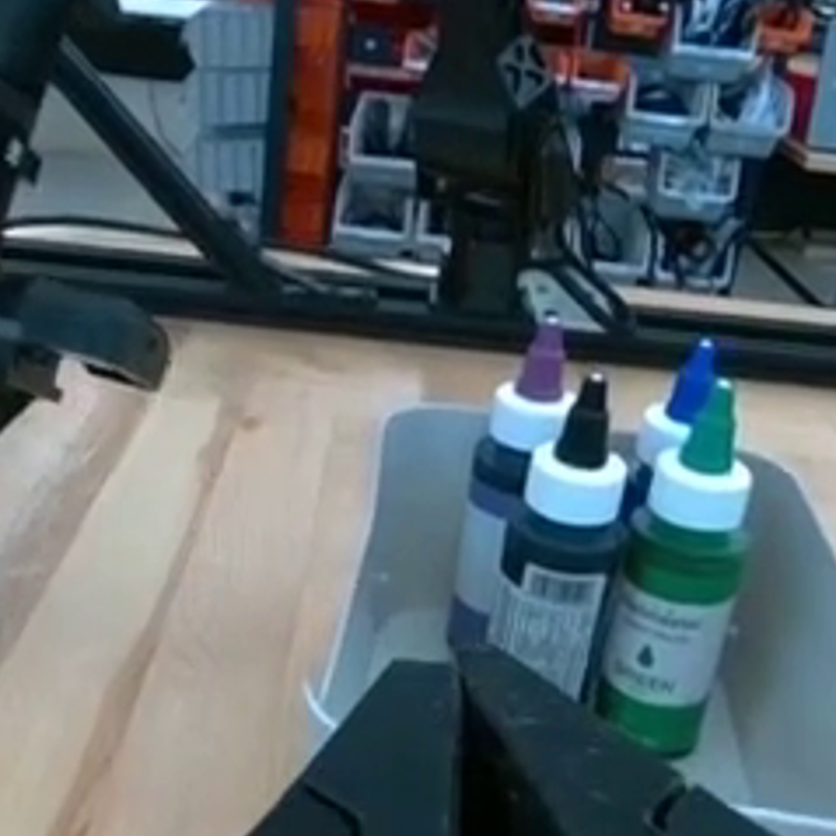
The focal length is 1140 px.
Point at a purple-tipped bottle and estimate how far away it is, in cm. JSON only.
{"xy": [533, 400], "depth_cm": 35.7}
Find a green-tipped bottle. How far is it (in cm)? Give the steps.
Location: (659, 659)
Edge pixels: (630, 551), (738, 579)
Apparent size = √((738 − 630)² + (579 − 551)²) = 112 px
Physical size ≈ 3.2 cm
Depth = focal length × physical size / apparent size = 1140 × 3.2 / 112 = 32.6 cm
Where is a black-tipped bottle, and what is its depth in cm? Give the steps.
Location: (564, 540)
Edge pixels: (517, 519), (623, 545)
Apparent size = √((623 − 517)² + (545 − 519)²) = 109 px
Physical size ≈ 3.1 cm
Depth = focal length × physical size / apparent size = 1140 × 3.1 / 109 = 32.4 cm
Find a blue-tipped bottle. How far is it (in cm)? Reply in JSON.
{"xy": [666, 421], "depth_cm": 35.6}
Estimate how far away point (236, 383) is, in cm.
61.6
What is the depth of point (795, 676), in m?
0.33
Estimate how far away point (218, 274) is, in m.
0.72
